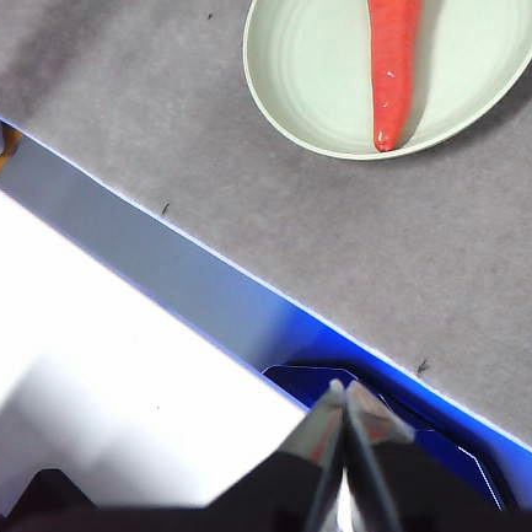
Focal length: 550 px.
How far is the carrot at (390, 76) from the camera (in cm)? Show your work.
True size ≈ 2.6 cm
Edge pixels: (371, 76), (413, 76)
Apparent size = 413 − 371 = 42 px
Depth = focal length × true size ÷ apparent size = 550 × 2.6 ÷ 42 = 34.0 cm
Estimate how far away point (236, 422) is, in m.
0.349
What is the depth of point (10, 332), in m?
0.422
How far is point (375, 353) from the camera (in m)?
0.332
